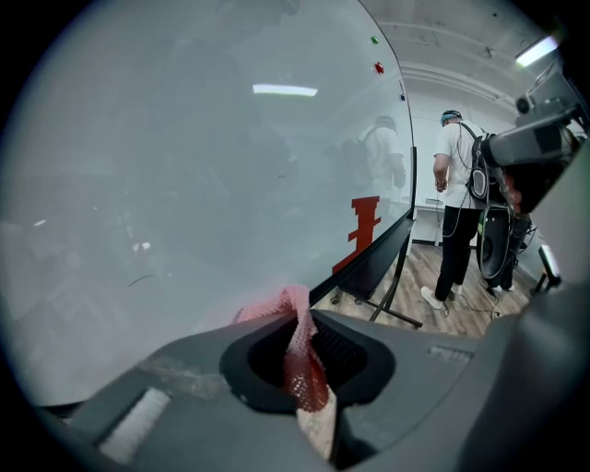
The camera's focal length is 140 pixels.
> Please report the distance between the lens and the surface at (329,319).
A) 36.1 centimeters B) 13.5 centimeters C) 22.0 centimeters D) 8.2 centimeters
D
> Can you tell how far the surface at (396,236) is from the camera?
A) 15.8 centimeters B) 29.2 centimeters
B
> Let me know how far beyond the surface at (253,162) the surface at (351,142) sits along the viewing direction.
A) 5.6 centimeters B) 3.1 centimeters
A
